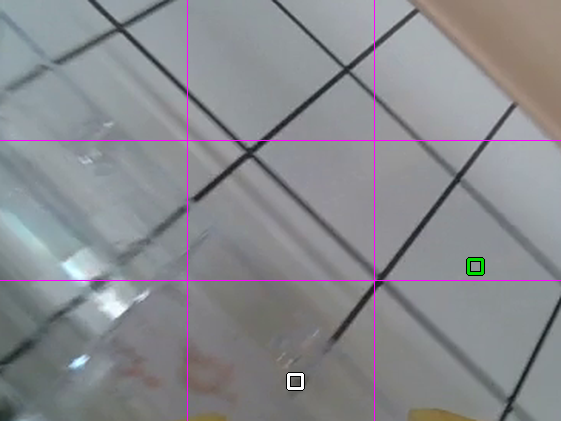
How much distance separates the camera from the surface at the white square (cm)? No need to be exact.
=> Maybe 29 centimeters.
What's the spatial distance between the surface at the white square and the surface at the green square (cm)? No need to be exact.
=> Roughly 14 centimeters.
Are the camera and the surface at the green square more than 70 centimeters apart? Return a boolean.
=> False
